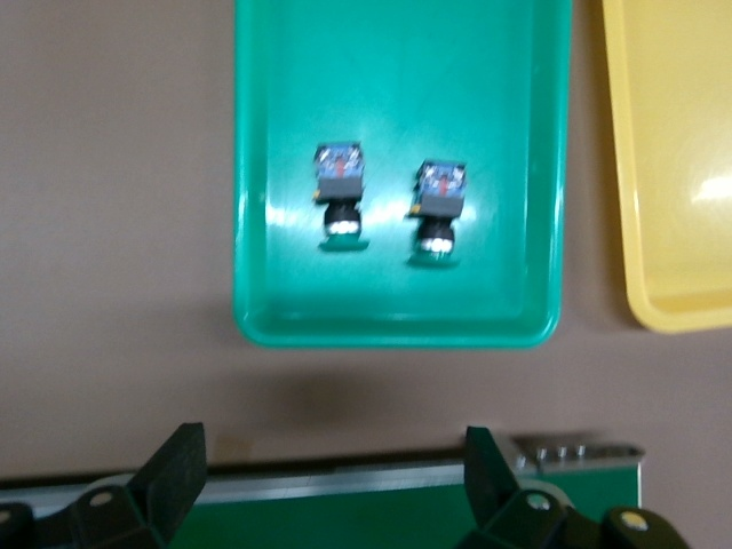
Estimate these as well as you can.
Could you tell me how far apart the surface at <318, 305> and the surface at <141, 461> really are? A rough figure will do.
192 mm
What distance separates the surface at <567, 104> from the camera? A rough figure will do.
339 mm
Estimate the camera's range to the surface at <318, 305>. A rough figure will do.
358 mm
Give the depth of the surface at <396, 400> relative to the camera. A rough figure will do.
367 mm
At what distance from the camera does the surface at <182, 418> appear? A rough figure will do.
357 mm
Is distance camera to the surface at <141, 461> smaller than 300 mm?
nope
